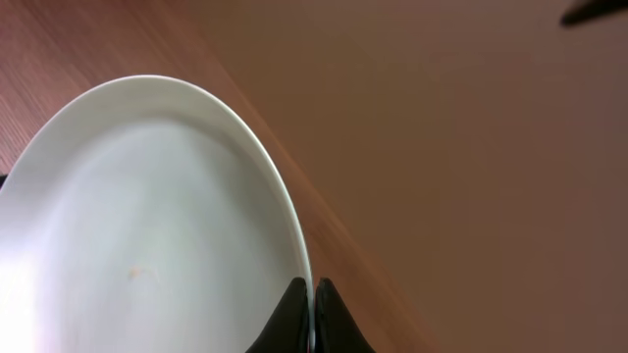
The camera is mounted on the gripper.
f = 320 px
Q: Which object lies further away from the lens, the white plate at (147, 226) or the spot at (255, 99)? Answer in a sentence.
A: Between the white plate at (147, 226) and the spot at (255, 99), the greater distance from the camera belongs to the spot at (255, 99).
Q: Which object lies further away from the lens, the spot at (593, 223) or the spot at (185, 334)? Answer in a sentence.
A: Between the spot at (593, 223) and the spot at (185, 334), the greater distance from the camera belongs to the spot at (593, 223).
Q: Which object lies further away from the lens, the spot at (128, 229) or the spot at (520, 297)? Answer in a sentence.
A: Between the spot at (128, 229) and the spot at (520, 297), the greater distance from the camera belongs to the spot at (520, 297).
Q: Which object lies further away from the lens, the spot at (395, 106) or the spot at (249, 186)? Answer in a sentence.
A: Between the spot at (395, 106) and the spot at (249, 186), the greater distance from the camera belongs to the spot at (395, 106).
